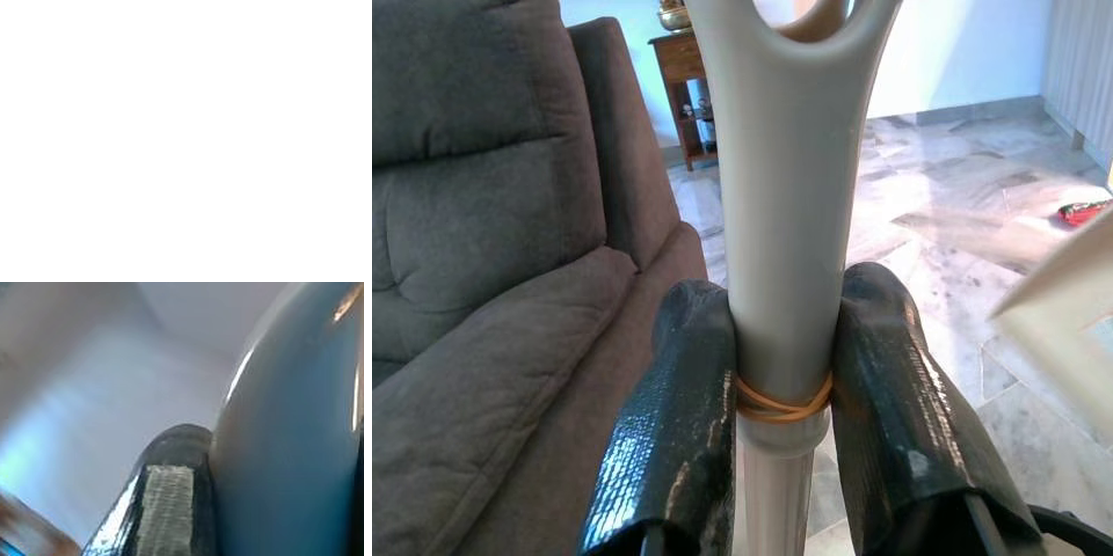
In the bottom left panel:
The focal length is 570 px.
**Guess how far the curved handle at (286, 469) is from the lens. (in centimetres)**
Looks like 7.3 centimetres.

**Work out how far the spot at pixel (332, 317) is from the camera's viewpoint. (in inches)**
About 2.6 inches from the camera.

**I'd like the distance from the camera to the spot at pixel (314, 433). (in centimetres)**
Around 7.1 centimetres.

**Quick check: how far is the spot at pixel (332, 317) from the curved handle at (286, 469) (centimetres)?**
Estimated: 2.0 centimetres.

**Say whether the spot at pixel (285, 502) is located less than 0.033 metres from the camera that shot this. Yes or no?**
No.

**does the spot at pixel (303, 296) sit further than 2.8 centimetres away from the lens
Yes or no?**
Yes.

